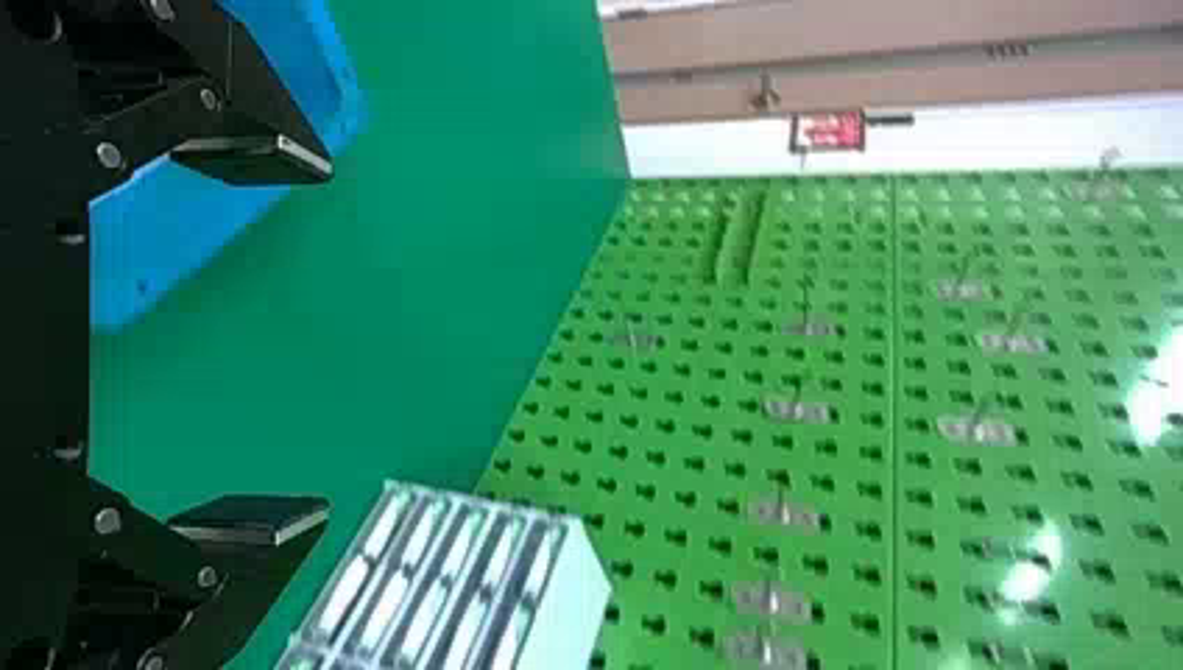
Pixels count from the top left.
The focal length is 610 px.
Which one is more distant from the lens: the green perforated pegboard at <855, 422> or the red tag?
red tag

